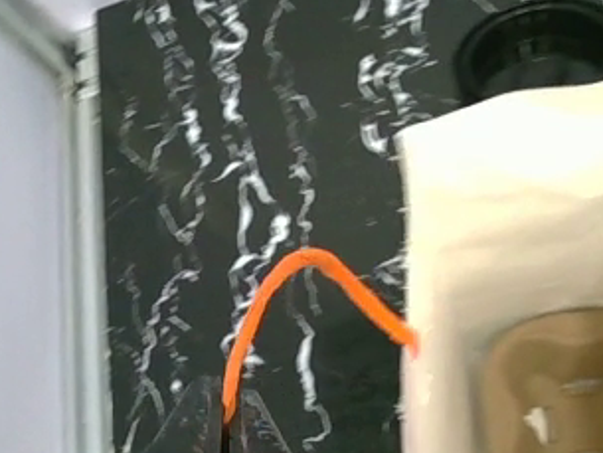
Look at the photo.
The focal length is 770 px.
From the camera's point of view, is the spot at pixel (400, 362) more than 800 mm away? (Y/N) N
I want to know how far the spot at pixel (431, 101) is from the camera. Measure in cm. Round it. Somewhere near 54 cm.
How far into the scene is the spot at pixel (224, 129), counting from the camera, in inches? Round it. About 23 in from the camera.
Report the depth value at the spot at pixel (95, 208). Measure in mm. It's 600 mm away.
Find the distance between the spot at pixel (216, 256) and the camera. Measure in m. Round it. Approximately 0.55 m.
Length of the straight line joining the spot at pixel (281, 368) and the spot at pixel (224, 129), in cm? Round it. Looks like 19 cm.
